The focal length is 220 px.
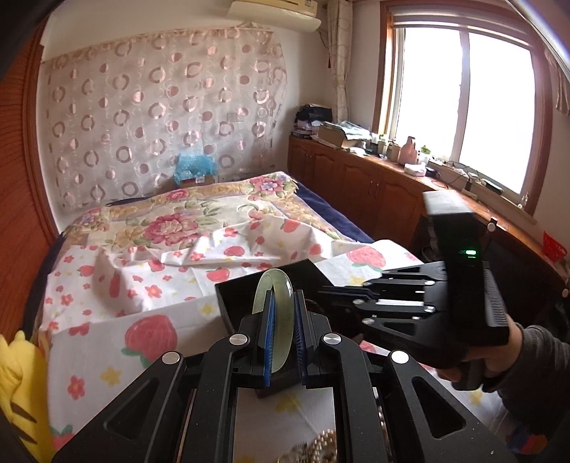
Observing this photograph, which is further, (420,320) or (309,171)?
(309,171)

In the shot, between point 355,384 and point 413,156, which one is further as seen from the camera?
point 413,156

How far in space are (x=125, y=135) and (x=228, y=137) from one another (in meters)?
0.949

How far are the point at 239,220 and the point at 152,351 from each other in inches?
33.11

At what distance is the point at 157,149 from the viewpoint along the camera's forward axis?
1534 mm

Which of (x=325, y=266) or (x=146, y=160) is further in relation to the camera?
(x=146, y=160)

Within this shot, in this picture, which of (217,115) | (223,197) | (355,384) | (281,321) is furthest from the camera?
(217,115)

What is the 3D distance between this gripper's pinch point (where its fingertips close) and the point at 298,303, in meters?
0.027

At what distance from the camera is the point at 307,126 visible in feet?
6.295

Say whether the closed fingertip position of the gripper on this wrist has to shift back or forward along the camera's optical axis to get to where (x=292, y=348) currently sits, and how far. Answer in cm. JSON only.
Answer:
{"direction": "forward", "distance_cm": 5.8}

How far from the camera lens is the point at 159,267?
0.683 metres

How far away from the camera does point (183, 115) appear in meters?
1.501

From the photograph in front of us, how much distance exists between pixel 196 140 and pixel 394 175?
164.0cm

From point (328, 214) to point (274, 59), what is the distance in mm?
1661

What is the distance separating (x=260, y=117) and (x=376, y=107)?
3.543 ft

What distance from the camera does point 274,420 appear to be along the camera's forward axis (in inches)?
6.46

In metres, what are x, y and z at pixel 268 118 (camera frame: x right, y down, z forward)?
(-0.159, -1.177, 1.849)

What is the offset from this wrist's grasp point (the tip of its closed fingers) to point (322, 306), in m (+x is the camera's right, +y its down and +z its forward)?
(0.037, 0.029, 0.077)

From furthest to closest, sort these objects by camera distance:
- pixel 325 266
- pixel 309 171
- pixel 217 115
pixel 309 171, pixel 217 115, pixel 325 266

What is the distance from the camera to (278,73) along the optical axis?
1638 mm

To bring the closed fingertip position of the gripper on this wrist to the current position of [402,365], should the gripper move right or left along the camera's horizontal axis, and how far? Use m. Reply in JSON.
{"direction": "right", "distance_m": 0.038}

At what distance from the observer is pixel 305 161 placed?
201.1 centimetres

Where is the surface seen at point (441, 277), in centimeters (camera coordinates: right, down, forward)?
(14.5, 3.3, 16.3)

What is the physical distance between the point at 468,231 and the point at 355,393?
0.100 meters

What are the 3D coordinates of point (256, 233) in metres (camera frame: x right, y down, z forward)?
(-0.113, -0.035, 0.881)

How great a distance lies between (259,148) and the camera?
198.3 cm

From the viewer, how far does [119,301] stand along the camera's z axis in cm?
48.9
